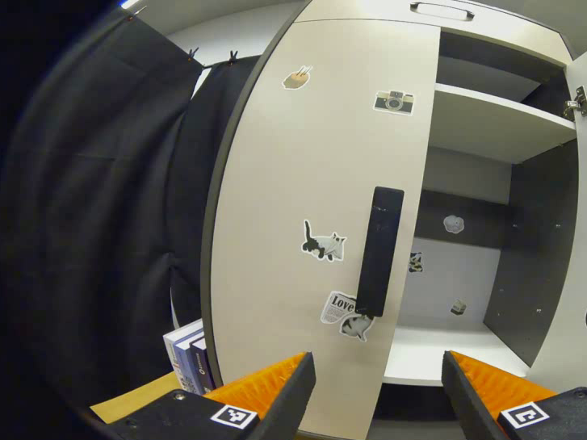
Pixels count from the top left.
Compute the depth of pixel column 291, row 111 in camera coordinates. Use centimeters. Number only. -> 31.5
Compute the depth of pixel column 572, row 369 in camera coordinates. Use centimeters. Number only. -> 11.3
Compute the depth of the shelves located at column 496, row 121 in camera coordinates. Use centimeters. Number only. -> 28.1
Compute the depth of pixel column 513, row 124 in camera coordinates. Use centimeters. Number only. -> 26.4
